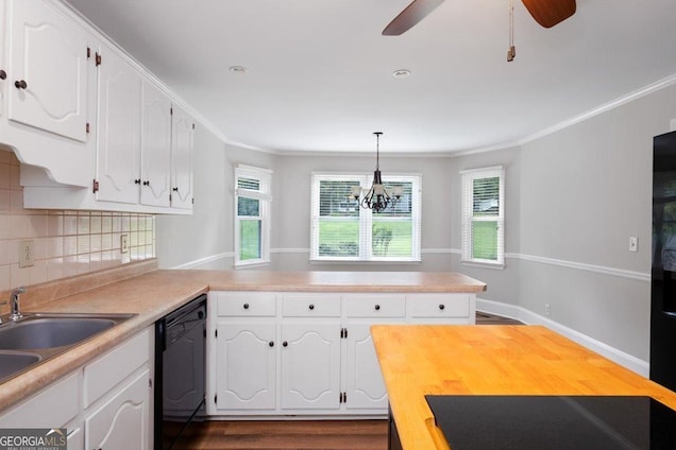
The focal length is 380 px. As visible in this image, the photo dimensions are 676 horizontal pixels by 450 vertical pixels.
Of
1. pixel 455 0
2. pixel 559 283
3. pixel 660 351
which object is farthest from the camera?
pixel 559 283

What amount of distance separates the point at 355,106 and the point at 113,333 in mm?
2813

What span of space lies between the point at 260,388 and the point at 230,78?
2.25 metres

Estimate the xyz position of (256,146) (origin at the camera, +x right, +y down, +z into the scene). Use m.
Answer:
(-1.19, -1.15, 5.58)

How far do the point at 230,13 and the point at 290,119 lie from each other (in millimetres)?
2074

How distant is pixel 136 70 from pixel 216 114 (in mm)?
1751

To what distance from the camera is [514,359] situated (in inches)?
44.8

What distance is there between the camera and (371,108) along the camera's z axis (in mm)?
3624

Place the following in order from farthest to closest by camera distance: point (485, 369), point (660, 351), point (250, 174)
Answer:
point (250, 174) → point (660, 351) → point (485, 369)

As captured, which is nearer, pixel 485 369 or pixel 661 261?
pixel 485 369

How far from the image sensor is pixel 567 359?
3.75 ft

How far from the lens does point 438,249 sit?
615 cm

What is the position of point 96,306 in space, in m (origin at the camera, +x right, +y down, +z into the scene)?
(-1.15, 0.38, 1.80)

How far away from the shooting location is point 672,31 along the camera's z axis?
2.16 meters

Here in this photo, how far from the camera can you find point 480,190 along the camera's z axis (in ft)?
18.7

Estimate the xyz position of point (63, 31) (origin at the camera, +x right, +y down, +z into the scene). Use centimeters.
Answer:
(-113, -80, 156)

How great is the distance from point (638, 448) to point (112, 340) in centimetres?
152

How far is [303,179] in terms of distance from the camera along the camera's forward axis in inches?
239

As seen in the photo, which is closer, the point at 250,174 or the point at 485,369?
the point at 485,369

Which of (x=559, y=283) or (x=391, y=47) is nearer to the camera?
(x=391, y=47)

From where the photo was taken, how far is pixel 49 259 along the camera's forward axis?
190 cm

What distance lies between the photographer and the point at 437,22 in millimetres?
2071

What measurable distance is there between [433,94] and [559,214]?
226cm
